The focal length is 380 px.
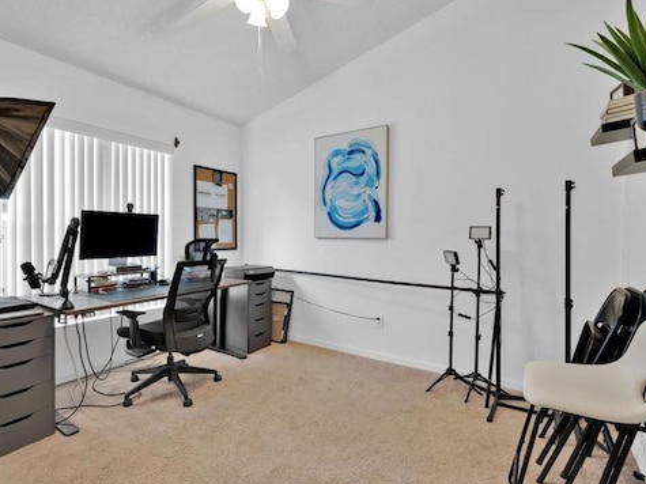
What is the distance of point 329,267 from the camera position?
4.00m

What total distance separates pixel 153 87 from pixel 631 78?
3.39 metres

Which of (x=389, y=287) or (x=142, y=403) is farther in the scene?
(x=389, y=287)

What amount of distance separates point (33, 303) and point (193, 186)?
2047mm

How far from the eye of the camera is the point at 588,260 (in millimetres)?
2807

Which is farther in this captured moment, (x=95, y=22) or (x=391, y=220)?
(x=391, y=220)

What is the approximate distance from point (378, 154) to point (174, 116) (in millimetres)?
2065

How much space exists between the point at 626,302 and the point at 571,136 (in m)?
1.34

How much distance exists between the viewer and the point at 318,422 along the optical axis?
98.5 inches

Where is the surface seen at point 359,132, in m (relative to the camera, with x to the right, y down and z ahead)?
(0.34, -1.05, 3.71)

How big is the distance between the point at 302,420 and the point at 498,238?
1834mm

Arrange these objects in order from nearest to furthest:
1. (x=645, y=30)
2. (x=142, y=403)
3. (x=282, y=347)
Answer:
(x=645, y=30) → (x=142, y=403) → (x=282, y=347)

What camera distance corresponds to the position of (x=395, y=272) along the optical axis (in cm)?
361

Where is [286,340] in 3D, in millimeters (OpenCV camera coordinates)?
(-414, 1074, 4206)

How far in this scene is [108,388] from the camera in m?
2.87

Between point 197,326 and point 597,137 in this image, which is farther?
point 197,326

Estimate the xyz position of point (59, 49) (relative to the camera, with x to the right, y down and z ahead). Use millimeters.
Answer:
(-1950, -1421, 2666)

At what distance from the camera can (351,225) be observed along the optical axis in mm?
3808

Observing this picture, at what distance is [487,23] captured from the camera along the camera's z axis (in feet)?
10.2

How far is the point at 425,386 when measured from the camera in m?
3.10

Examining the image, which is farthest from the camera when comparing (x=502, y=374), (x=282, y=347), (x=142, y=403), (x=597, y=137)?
(x=282, y=347)

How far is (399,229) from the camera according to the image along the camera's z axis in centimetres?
358

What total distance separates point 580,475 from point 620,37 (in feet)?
6.71
